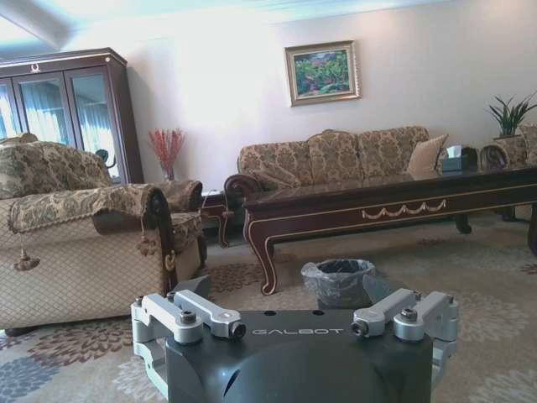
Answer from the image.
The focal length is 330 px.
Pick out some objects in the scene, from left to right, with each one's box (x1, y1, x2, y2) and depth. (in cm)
- dark wooden glass cabinet: [0, 48, 143, 183], 335.9 cm
- floral patterned sofa: [0, 141, 206, 329], 156.2 cm
- beige cushion: [0, 142, 112, 200], 164.4 cm
- red dried flower bouquet: [149, 128, 185, 181], 365.0 cm
- beige cushion: [171, 212, 202, 254], 188.6 cm
- wooden side table: [201, 191, 233, 248], 302.7 cm
- floral patterned sofa: [225, 127, 430, 196], 350.9 cm
- beige cushion: [237, 141, 313, 186], 351.0 cm
- dark wooden coffee table: [244, 166, 537, 295], 173.2 cm
- beige cushion: [251, 162, 301, 191], 305.1 cm
- framed landscape painting: [285, 40, 360, 106], 371.9 cm
- trash bin: [301, 259, 376, 309], 115.5 cm
- beige cushion: [307, 129, 363, 185], 350.6 cm
- beige cushion: [357, 127, 430, 177], 347.8 cm
- beige cushion: [407, 134, 448, 174], 319.3 cm
- tissue box: [442, 154, 468, 172], 205.8 cm
- green potted plant: [489, 92, 537, 138], 356.0 cm

